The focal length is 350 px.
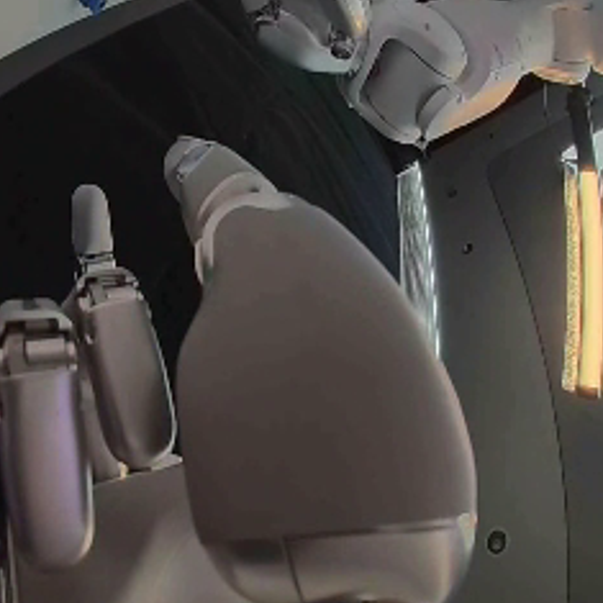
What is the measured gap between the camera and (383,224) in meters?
2.501

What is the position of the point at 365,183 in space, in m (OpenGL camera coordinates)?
(0.437, 0.600, -2.239)

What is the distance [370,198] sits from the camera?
7.517 ft

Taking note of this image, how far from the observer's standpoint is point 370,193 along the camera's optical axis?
2307 millimetres

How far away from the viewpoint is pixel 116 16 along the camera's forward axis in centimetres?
30.9

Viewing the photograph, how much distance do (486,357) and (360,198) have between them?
1025 mm

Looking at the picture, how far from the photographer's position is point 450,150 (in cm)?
292.2

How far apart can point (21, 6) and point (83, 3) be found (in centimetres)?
6.5

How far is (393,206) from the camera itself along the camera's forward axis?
2915mm

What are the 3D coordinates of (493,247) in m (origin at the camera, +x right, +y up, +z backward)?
(1.282, 0.250, -2.174)

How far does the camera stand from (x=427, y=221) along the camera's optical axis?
2.726 m

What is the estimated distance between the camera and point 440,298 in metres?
2.297

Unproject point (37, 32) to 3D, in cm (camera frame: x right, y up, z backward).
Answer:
(-19.6, 17.5, -18.0)

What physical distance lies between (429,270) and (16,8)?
2.577 metres

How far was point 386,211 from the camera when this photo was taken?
2648 mm
